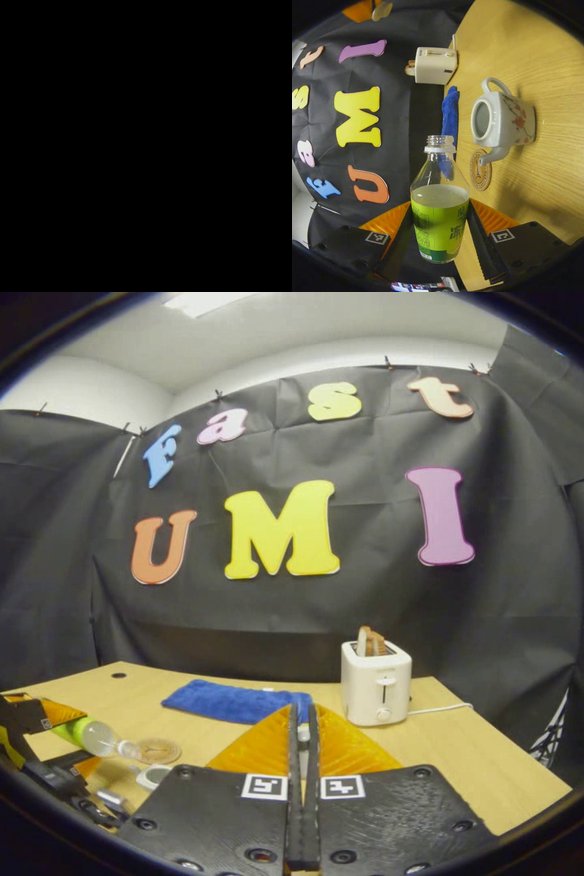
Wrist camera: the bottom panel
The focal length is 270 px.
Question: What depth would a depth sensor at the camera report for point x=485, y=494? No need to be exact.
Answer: About 547 millimetres.

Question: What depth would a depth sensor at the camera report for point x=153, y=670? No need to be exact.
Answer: About 820 millimetres.

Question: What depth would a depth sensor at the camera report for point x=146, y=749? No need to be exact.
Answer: About 328 millimetres.

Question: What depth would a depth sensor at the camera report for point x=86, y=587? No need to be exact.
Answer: About 941 millimetres.

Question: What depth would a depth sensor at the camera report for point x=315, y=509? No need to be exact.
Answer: About 711 millimetres.

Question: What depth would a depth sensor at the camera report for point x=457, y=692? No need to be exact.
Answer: About 584 millimetres.

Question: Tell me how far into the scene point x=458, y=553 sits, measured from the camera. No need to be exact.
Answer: About 570 millimetres.

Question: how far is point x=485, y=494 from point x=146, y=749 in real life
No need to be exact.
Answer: About 1009 millimetres.

